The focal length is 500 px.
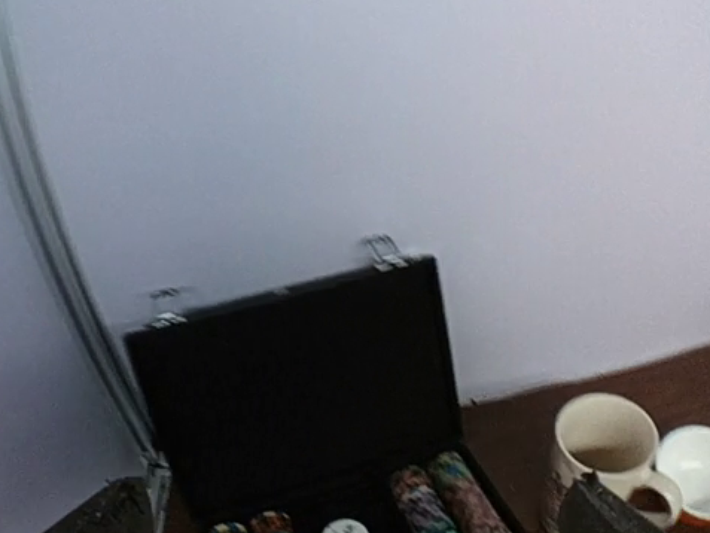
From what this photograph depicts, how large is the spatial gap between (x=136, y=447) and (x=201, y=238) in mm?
307

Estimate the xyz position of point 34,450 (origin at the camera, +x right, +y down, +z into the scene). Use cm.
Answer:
(-28.8, 16.7, 36.8)

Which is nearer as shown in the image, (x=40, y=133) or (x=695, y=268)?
(x=40, y=133)

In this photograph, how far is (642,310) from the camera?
0.571 m

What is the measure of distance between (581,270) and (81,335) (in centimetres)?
56.3

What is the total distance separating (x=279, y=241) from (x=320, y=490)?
25.3 cm

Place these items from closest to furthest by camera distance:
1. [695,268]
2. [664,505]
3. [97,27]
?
[664,505], [97,27], [695,268]

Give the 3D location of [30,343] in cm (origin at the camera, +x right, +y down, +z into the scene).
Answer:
(-30.1, 7.3, 39.6)

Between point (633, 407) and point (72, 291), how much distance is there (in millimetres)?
559

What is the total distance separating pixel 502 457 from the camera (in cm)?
52.2

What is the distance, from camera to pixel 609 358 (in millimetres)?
601

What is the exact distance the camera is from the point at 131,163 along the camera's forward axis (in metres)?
0.426

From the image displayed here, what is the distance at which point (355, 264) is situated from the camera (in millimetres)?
500

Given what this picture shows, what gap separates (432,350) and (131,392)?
14.17 inches

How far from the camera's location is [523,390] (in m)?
0.606

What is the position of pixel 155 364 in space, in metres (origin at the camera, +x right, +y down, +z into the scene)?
(-0.176, 0.087, 0.414)

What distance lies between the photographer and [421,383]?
50.0cm

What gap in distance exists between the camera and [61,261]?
45.2cm

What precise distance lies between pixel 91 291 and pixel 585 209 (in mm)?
536

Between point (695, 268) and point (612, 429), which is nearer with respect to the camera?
point (612, 429)

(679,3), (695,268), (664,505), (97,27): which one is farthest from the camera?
(695,268)

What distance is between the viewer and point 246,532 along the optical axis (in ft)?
1.421
